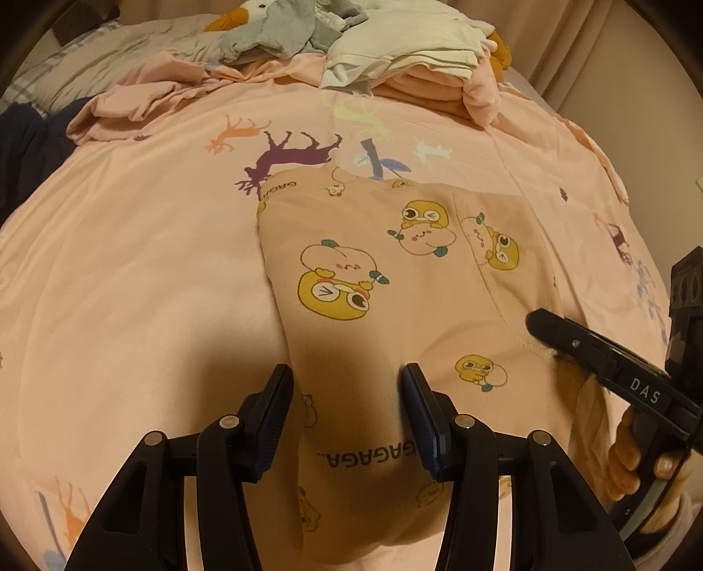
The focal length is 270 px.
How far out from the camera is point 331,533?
0.082m

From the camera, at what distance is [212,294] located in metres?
0.147

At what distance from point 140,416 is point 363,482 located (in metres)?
0.119

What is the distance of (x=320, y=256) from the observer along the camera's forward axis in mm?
130

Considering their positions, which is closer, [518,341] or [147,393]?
[147,393]

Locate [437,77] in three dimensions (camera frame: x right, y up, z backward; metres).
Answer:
(0.129, 0.332, -0.282)

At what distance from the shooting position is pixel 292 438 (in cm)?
11.7

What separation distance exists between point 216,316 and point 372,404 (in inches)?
3.92

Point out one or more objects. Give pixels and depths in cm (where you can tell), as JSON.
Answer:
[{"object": "plush duck", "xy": [254, 10]}, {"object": "pink bed sheet", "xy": [131, 263], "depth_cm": 14.2}, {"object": "small peach garment", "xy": [395, 307], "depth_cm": 13.0}]

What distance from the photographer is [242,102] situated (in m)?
0.254

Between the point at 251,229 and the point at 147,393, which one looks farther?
the point at 251,229

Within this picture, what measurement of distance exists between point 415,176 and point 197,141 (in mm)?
228

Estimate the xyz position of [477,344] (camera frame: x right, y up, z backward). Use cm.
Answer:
(6.9, -2.3, -13.5)

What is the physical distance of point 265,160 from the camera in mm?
216

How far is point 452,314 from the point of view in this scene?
143 millimetres

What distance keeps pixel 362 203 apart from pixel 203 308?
0.118 m

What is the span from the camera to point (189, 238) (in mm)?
162

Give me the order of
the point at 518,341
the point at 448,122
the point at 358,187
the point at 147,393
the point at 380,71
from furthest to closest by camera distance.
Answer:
the point at 448,122, the point at 380,71, the point at 358,187, the point at 518,341, the point at 147,393
